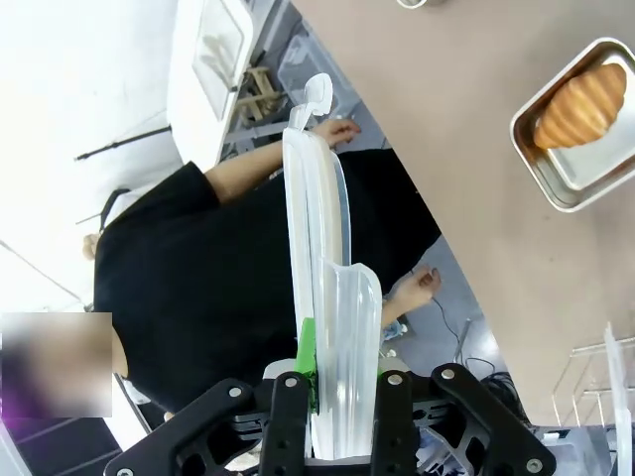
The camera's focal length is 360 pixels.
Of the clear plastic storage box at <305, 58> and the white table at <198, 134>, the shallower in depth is the white table.
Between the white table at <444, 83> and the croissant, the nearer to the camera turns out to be the croissant.
